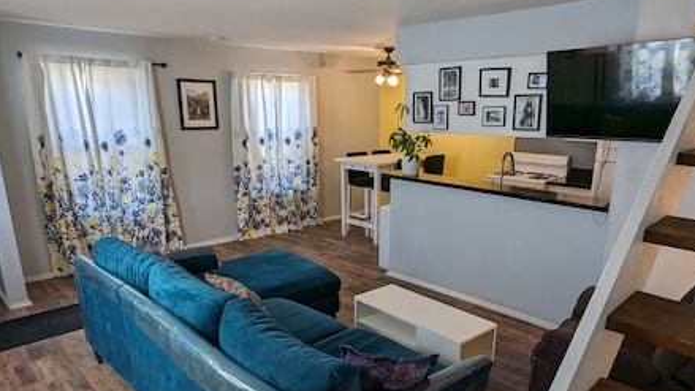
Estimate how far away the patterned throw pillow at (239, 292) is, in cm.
253.7
